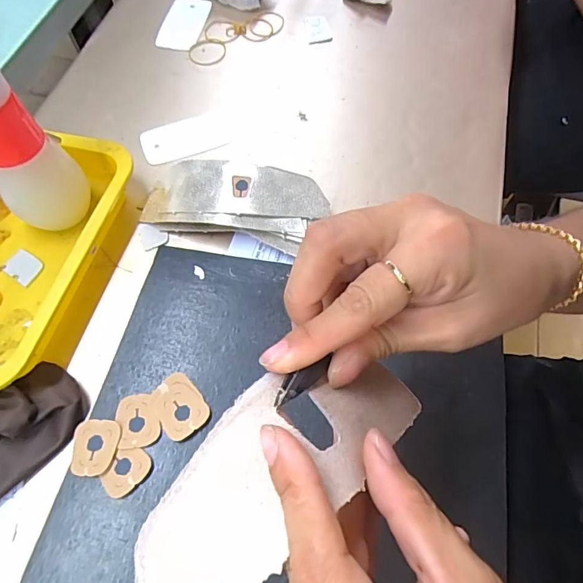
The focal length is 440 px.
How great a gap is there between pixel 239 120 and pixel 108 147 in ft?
0.49

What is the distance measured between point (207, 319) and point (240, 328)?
0.096ft

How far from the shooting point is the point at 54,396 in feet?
1.15

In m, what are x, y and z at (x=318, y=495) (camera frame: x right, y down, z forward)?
(0.008, 0.060, 0.131)

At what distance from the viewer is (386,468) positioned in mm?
156

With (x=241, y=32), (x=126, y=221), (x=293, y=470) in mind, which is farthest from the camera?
(x=241, y=32)

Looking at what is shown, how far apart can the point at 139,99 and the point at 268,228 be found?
0.26 m

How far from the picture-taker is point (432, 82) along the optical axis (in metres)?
0.54

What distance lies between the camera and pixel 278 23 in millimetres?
576

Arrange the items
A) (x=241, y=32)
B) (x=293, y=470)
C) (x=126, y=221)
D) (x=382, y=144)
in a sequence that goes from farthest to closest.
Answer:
(x=241, y=32) → (x=382, y=144) → (x=126, y=221) → (x=293, y=470)

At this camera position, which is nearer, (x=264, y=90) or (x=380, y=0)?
(x=264, y=90)

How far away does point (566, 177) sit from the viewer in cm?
66.2

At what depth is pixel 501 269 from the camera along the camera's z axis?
175 millimetres

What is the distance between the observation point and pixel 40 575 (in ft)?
0.93

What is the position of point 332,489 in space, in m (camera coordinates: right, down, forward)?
(0.013, 0.065, 0.145)

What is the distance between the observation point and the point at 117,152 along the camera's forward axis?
1.388 feet

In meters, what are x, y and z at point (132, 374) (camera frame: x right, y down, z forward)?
(-0.125, 0.065, 0.346)

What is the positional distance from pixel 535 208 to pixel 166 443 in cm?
109.2

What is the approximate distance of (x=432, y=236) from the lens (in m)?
0.17

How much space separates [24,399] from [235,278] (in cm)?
18.9

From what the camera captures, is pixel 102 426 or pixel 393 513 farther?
pixel 102 426
